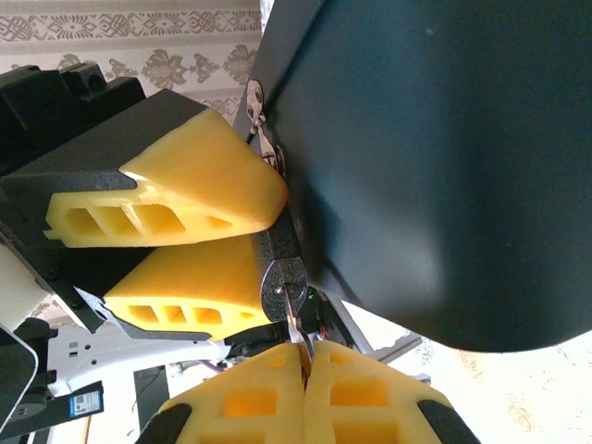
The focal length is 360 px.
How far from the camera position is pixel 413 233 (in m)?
0.06

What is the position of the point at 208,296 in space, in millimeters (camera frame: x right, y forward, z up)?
(-29, 115, -24)

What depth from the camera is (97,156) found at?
0.09 metres

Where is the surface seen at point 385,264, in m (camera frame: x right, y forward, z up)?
(0.016, 0.065, -0.008)

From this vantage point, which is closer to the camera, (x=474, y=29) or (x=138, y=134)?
(x=474, y=29)

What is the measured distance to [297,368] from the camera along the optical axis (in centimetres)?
7.6

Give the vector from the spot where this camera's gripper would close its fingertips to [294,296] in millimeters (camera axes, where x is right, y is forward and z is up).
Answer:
(-2, 5, 15)

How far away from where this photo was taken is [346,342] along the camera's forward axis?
0.46 meters

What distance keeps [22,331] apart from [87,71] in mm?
380

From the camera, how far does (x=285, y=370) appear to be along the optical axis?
7.5 centimetres

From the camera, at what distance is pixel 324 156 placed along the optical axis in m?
0.08

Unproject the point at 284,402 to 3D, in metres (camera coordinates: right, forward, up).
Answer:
(-0.003, 0.063, -0.032)

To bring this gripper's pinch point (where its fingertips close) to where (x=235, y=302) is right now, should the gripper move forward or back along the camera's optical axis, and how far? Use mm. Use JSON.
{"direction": "forward", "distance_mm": 19}

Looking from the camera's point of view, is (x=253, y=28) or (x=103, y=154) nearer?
(x=103, y=154)

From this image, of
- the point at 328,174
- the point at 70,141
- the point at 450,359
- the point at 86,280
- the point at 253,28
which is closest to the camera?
the point at 328,174

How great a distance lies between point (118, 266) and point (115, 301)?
1.5cm

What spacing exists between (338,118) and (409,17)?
24mm

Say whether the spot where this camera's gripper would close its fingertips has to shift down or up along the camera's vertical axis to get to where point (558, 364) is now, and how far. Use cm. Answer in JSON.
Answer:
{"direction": "down", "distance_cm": 3.6}

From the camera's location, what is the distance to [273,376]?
0.237 ft

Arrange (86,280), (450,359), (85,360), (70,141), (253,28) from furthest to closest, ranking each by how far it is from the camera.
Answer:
1. (253,28)
2. (85,360)
3. (450,359)
4. (86,280)
5. (70,141)

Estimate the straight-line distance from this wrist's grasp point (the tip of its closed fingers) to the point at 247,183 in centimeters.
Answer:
4.8

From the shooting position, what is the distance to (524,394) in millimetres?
202

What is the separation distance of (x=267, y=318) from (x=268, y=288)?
1.6 centimetres

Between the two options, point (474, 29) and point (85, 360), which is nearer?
point (474, 29)

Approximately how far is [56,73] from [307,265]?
0.10 meters

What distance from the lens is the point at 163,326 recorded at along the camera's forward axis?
128 mm

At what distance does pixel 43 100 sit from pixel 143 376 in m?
1.08
